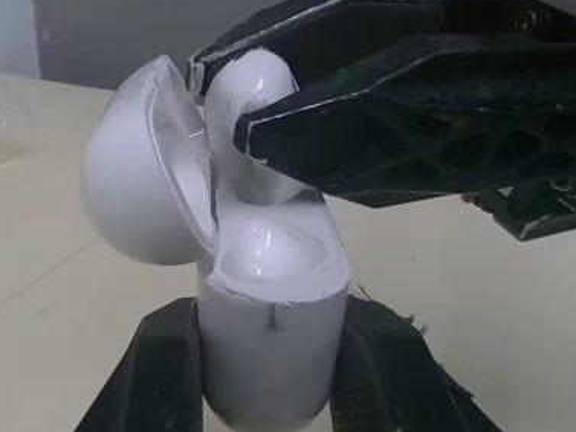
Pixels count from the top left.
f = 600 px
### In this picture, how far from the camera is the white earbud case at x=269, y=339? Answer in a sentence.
The camera is 75mm from the white earbud case at x=269, y=339.

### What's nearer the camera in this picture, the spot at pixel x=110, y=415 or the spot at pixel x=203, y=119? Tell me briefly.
The spot at pixel x=110, y=415, it seems.

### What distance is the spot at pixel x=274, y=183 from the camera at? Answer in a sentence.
I'd estimate 91mm.

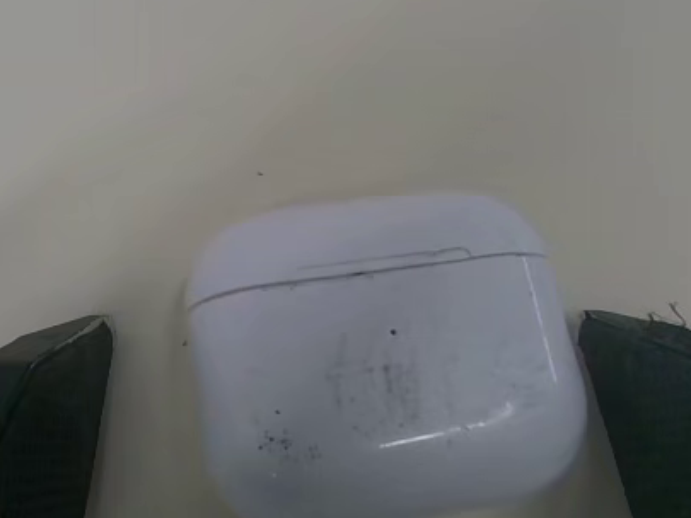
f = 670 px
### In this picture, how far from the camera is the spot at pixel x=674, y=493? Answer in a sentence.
The camera is 78mm from the spot at pixel x=674, y=493.

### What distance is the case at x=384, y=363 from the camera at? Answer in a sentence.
I'd estimate 81mm.

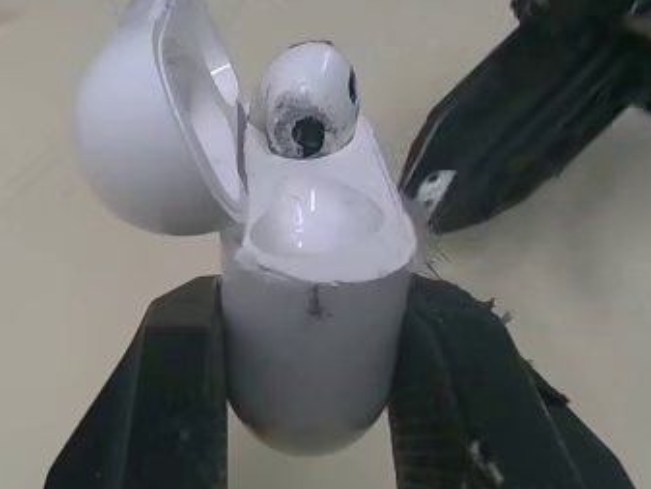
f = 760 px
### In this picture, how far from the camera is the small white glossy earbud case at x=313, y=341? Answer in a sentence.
The camera is 77mm from the small white glossy earbud case at x=313, y=341.

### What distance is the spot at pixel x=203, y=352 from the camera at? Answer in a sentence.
I'd estimate 74mm.

